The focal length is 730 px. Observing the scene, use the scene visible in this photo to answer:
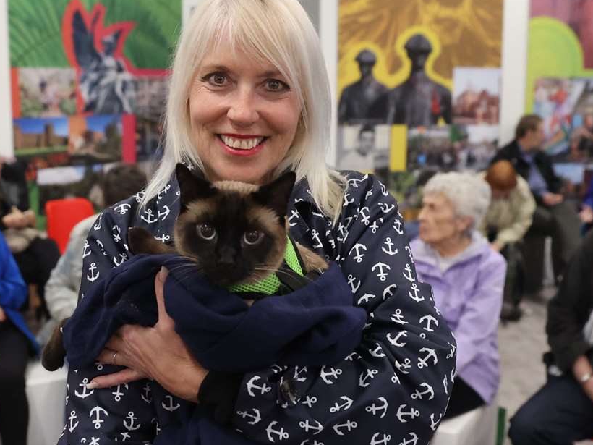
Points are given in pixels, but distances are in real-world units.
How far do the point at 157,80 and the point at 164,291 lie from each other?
19.7 ft

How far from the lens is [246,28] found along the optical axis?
1.24 metres

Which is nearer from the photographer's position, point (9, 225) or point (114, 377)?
point (114, 377)

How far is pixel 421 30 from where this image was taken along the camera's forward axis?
7209 millimetres

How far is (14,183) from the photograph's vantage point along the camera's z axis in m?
5.74

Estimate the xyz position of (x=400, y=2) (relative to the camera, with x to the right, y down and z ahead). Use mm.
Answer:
(972, -2068, 7082)

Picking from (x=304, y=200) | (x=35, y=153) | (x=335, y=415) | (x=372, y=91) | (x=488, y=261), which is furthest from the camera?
(x=372, y=91)

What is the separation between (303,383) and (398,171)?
635 cm

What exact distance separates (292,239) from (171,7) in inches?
236

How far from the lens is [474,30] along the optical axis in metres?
7.39

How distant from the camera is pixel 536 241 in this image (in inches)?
288

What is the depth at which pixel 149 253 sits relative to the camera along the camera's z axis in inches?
49.3

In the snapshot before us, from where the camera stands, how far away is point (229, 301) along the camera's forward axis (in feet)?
3.66

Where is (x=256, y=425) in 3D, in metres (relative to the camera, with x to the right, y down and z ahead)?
(-0.06, 0.31, 1.11)

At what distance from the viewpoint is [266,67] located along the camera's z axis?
4.18 ft

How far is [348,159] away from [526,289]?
2.16 metres

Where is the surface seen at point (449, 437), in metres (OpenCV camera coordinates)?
(0.62, 0.88, 3.01)

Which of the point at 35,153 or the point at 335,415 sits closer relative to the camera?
the point at 335,415

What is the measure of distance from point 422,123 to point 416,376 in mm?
6401

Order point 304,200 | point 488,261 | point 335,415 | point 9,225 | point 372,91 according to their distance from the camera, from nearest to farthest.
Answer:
point 335,415
point 304,200
point 488,261
point 9,225
point 372,91

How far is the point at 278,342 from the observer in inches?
42.4

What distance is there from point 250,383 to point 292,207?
0.38 m

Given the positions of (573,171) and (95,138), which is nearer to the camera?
(95,138)
